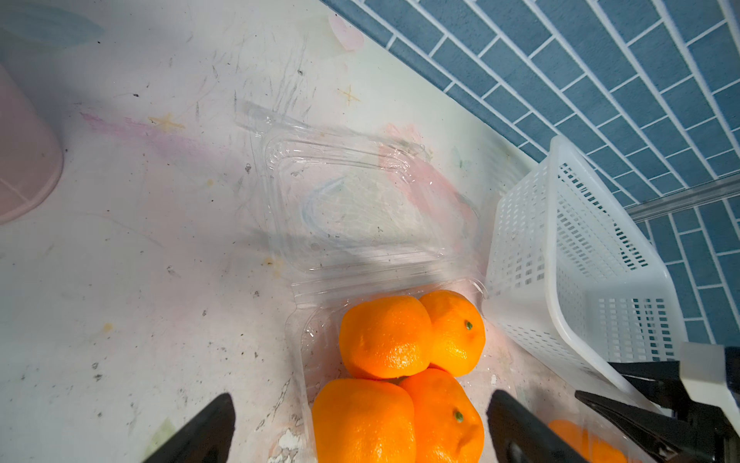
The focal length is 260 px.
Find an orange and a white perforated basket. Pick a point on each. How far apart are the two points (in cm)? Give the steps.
Orange: at (363, 410), depth: about 15.8 cm
White perforated basket: at (584, 301), depth: about 48.6 cm
Gap across the image: about 41.8 cm
Depth gap = 48.6 - 15.8 = 32.8 cm
Distance = sqrt(gap across the image^2 + depth gap^2) = sqrt(41.8^2 + 32.8^2) = 53.1 cm
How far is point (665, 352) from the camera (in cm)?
38.1
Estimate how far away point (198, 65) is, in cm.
23.5
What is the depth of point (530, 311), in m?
0.267
